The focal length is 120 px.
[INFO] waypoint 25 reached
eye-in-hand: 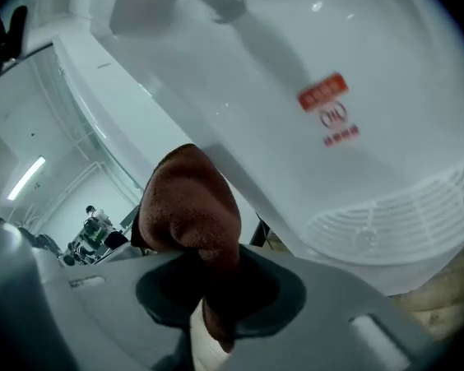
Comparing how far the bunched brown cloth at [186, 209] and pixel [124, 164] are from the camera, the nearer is the bunched brown cloth at [186, 209].
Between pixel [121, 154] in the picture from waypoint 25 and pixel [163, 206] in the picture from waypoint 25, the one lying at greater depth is pixel [121, 154] in the picture from waypoint 25.
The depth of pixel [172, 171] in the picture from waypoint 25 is 0.091 meters.
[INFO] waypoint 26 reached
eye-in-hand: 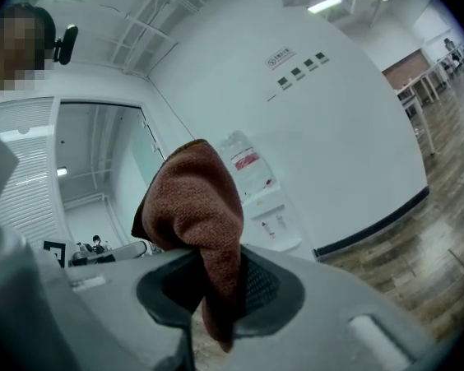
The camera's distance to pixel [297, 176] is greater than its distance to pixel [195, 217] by 0.769 meters.
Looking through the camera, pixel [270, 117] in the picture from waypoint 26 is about 0.821 meters away.
